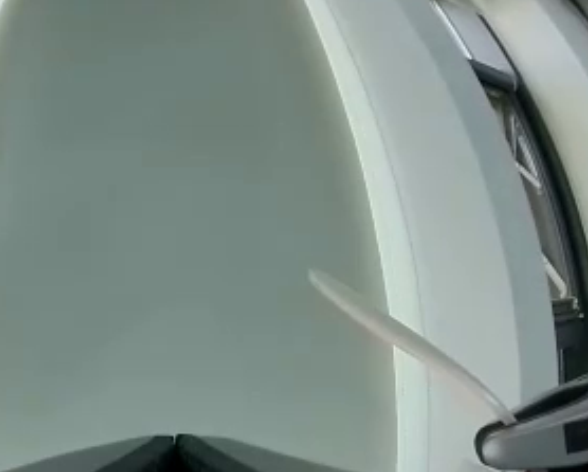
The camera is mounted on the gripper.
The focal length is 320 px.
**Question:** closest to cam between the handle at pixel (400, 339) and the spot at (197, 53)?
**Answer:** Measured from the camera, the closer of the handle at pixel (400, 339) and the spot at (197, 53) is the handle at pixel (400, 339).

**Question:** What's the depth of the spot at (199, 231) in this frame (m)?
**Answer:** The camera depth at the spot at (199, 231) is 0.492 m.

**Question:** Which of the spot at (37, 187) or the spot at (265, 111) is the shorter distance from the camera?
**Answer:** Between the spot at (265, 111) and the spot at (37, 187), the nearer to the camera turns out to be the spot at (37, 187).

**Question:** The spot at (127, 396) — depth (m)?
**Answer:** The range from the camera to the spot at (127, 396) is 0.370 m.

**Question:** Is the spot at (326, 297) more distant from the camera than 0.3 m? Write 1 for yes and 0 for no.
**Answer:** 1

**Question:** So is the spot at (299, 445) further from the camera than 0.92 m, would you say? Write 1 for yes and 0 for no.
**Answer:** 0

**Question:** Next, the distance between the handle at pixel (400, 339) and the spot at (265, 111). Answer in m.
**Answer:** A string stretched from the handle at pixel (400, 339) to the spot at (265, 111) would measure 0.479 m.

